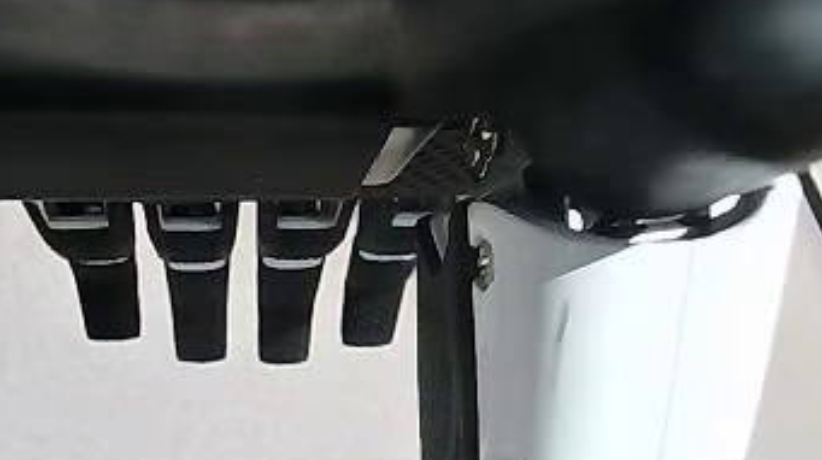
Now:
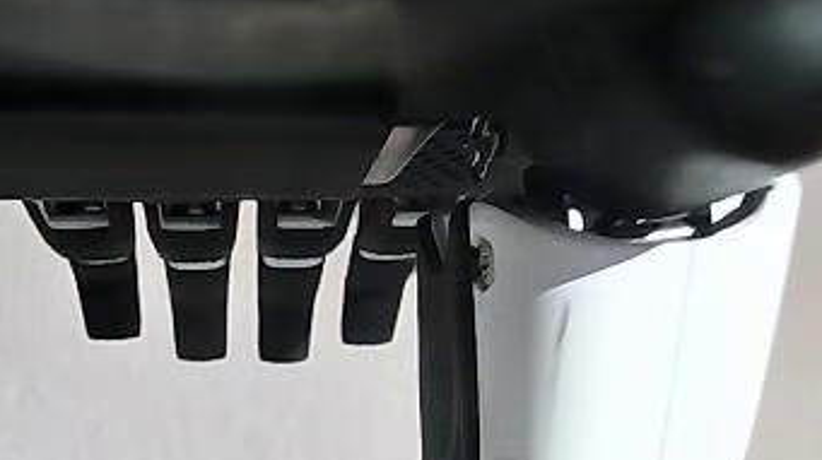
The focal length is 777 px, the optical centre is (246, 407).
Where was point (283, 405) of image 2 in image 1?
[146, 429]
